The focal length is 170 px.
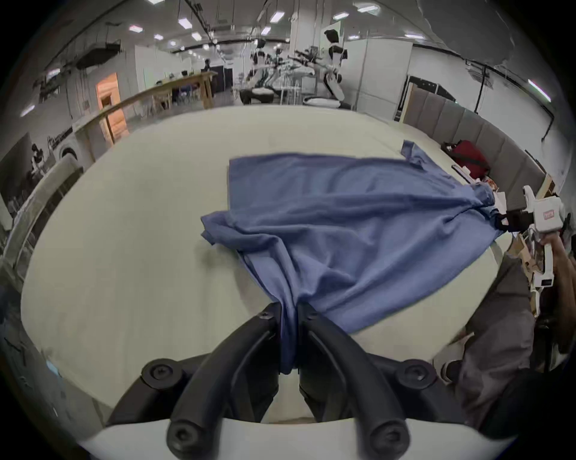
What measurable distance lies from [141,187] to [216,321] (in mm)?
298

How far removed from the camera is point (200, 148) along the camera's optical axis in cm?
34.1

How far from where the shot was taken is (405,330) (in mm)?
126

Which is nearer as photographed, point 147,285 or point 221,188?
point 147,285

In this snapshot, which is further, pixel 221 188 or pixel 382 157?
pixel 382 157

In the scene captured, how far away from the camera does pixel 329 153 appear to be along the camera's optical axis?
0.330 metres

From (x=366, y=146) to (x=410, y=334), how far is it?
458 millimetres

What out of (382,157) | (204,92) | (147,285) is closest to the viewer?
(147,285)

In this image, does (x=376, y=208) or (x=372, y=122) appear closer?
(x=376, y=208)

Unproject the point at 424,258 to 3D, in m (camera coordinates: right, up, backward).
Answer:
(0.189, -0.039, -0.184)

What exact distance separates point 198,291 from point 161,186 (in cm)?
21.9

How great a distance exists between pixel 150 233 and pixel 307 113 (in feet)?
2.553

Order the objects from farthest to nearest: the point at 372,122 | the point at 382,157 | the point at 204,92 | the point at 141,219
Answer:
the point at 204,92
the point at 372,122
the point at 382,157
the point at 141,219

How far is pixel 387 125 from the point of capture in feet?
2.466

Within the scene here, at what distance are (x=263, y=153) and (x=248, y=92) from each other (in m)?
3.514

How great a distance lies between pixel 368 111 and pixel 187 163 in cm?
342.9

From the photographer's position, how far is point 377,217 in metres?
0.213

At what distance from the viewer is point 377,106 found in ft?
7.190

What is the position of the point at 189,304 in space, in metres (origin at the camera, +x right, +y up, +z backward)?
(-0.089, -0.067, -0.127)

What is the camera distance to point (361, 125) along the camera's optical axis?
23.44 inches

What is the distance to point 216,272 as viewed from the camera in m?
0.151

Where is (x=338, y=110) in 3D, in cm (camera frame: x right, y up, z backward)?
(31.4, 75.0, -85.9)

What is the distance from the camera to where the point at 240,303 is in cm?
13.4
